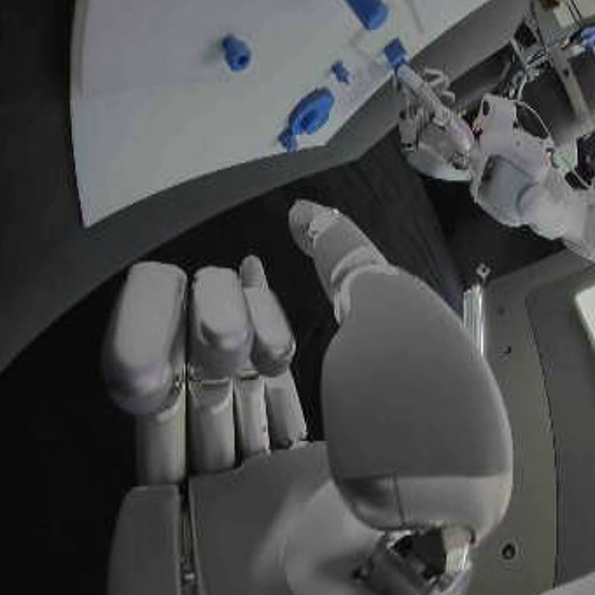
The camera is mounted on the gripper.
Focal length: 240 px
- Is the point at (114, 242) less than 20 inches from the camera?
= yes
- Depth of the point at (489, 294) from the viewer? I need it in inches.
= 82.9
- Is the camera closer to the point at (342, 146) than to the point at (438, 212)?
= yes
- From the camera, how far is the point at (144, 119)? I need it in inches.
= 4.5
- how far the point at (371, 74) from the point at (438, 212)
I need it in inches.
= 104.4
